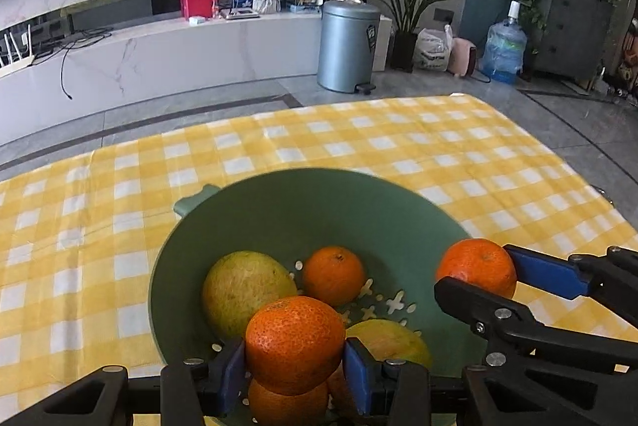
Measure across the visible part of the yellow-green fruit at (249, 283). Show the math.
Real size ≈ 5.5 cm
Opposite edges: (206, 317), (278, 261)
Apparent size = √((278 - 206)² + (317 - 261)²) = 91 px
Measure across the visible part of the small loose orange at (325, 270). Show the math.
Real size ≈ 4.5 cm
Opposite edges: (305, 261), (361, 287)
Apparent size = √((361 - 305)² + (287 - 261)²) = 62 px
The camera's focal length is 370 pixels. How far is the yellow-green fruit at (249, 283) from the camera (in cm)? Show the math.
Distance from the camera = focal length × real size / apparent size = 370 × 5.5 / 91 = 22.4 cm
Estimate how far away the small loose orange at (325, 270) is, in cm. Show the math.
Distance from the camera = focal length × real size / apparent size = 370 × 4.5 / 62 = 26.9 cm
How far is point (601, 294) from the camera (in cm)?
13.2
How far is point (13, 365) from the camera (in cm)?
21.7
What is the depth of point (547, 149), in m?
0.496
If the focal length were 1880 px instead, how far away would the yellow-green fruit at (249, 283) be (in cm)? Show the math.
Distance from the camera = focal length × real size / apparent size = 1880 × 5.5 / 91 = 113.6 cm
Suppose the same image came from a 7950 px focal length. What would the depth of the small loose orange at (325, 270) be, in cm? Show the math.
Distance from the camera = focal length × real size / apparent size = 7950 × 4.5 / 62 = 577.0 cm
